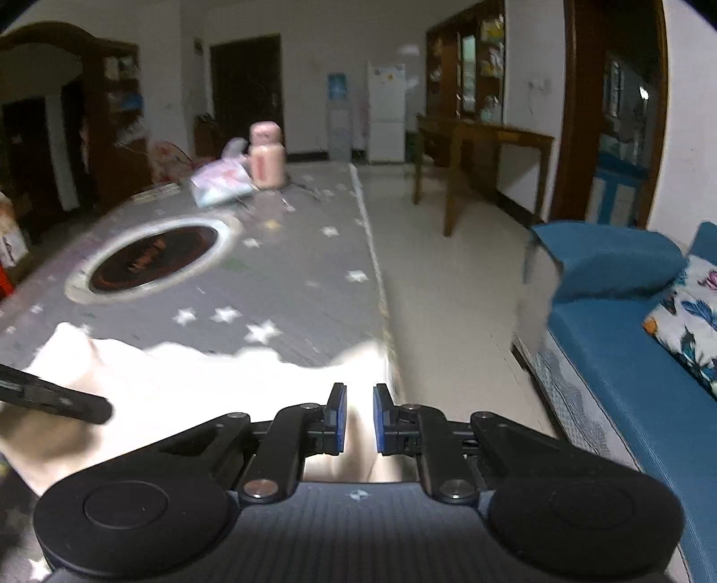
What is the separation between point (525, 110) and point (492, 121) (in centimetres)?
29.5

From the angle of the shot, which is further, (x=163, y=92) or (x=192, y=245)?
(x=163, y=92)

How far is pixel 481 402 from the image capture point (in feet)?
3.427

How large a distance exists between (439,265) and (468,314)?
46.5 centimetres

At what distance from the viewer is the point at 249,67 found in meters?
3.522

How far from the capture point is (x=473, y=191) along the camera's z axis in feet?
10.301

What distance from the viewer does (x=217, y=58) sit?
10.949 feet

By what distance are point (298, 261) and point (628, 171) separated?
3.049 meters

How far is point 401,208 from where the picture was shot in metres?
2.645

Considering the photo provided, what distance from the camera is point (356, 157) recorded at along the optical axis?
171.34 inches

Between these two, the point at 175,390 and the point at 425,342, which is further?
the point at 425,342

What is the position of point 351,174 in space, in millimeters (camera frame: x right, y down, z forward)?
(-18, -343, 793)

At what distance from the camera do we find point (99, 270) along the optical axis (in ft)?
1.391

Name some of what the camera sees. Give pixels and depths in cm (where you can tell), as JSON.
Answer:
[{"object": "garment", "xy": [201, 381]}, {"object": "blue sofa", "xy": [628, 358], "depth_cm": 65.6}]

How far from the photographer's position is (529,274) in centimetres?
101.6

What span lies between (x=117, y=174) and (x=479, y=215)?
12.506 ft

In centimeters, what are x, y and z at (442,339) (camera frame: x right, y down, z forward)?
(33.9, 11.8, 131.6)

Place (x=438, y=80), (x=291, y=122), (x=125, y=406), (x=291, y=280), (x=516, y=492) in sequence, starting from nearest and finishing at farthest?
1. (x=516, y=492)
2. (x=125, y=406)
3. (x=291, y=280)
4. (x=438, y=80)
5. (x=291, y=122)
